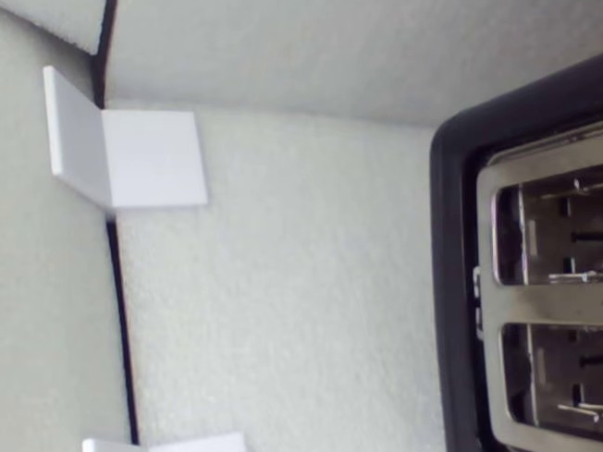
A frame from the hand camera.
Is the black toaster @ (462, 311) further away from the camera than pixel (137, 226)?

no

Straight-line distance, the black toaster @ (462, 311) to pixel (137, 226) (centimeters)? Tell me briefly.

roughly 22.8 centimeters

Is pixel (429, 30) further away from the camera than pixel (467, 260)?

yes

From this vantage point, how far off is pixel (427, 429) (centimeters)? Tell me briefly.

Somewhere near 46.8 centimeters.

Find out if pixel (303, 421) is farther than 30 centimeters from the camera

yes

